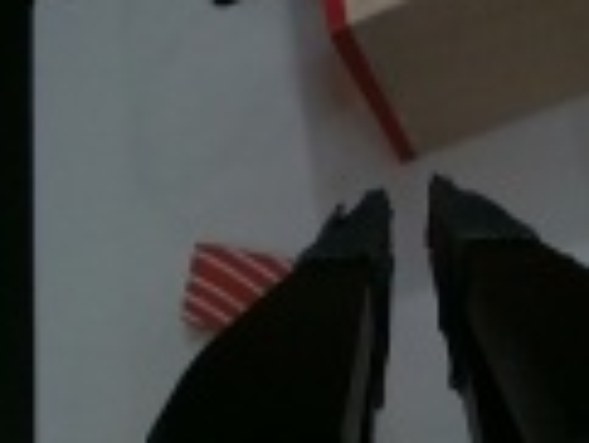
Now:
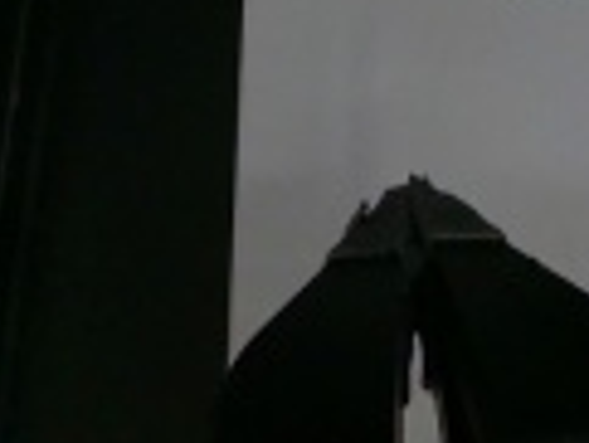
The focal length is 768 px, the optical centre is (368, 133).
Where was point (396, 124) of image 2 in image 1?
[141, 129]
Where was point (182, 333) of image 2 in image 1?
[0, 323]
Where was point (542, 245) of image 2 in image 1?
[240, 180]
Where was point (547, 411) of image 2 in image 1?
on the gripper
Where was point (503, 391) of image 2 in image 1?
on the gripper
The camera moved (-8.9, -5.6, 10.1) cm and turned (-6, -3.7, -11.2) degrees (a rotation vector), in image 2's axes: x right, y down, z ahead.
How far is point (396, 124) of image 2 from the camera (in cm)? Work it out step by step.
Same point in image 1: (141, 129)
Lens distortion: small
Without the rotation = (141, 129) rotated by (6, 3.7, 11.2) degrees = (205, 10)
Parallax in x = 205 - 396 = -191 px
Pixels from centre = 205 - 368 = -163 px
Depth = (focal length * move right - pixels from centre * move ahead) / parallax = (768 * (-8.9) - (-163) * 10.1) / (-191) = (-6835.2 - (-1646.3)) / (-191) = -5188.9 / (-191) = 27.2 cm
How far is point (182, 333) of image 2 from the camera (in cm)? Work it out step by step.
Same point in image 1: (0, 323)
Lens distortion: small, but non-square pixels can throw off triangulation
Depth ~ 26.7 cm
